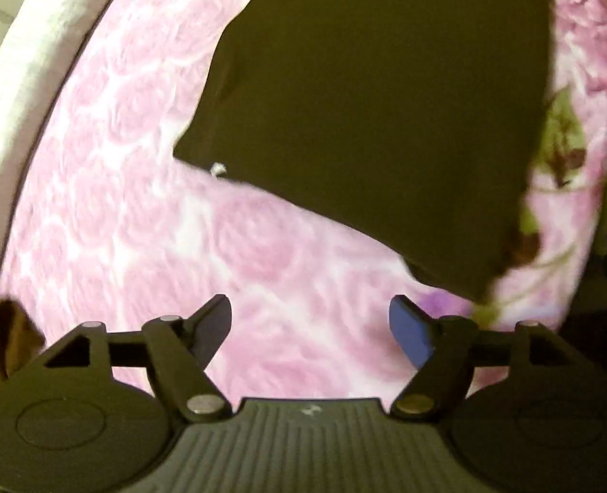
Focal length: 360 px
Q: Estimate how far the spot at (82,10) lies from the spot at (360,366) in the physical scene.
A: ~771 millimeters.
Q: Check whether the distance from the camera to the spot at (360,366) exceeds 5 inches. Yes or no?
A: Yes.
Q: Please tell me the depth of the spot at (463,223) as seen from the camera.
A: ~230 millimeters.
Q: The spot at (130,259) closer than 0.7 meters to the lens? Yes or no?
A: Yes.
